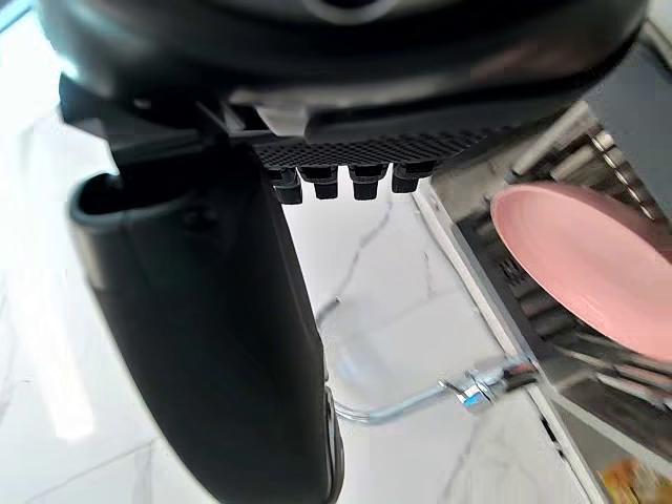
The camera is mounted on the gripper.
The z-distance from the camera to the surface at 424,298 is 548 mm.
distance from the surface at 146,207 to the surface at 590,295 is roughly 365 mm
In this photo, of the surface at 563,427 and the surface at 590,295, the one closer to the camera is the surface at 590,295.
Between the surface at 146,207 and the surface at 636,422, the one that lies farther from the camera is the surface at 636,422.
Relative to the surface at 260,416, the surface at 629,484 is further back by 321 mm.
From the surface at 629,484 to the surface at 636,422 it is 220 mm.
